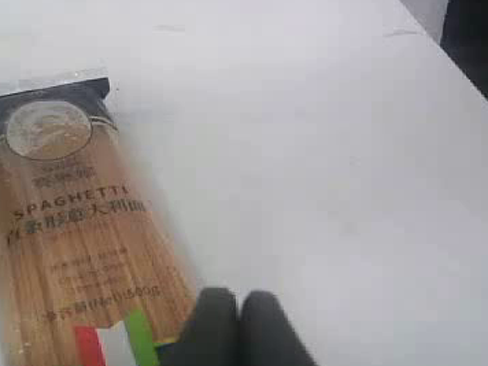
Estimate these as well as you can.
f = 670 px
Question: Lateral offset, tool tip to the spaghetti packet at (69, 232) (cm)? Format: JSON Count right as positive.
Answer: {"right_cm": -8.3}

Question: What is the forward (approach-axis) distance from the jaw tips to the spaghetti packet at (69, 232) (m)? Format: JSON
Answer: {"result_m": 0.207}

